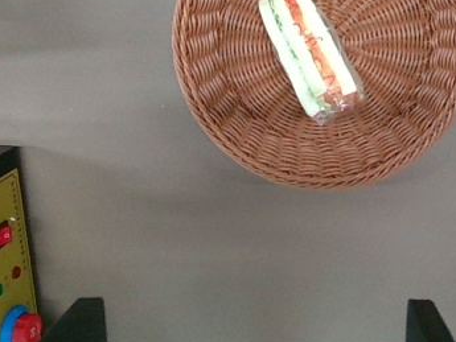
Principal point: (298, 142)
1. Please determine the vector pointing from the gripper's fingertips to the sandwich, with components in m along the camera axes (x forward, y left, z up).
(0.287, -0.022, 0.136)
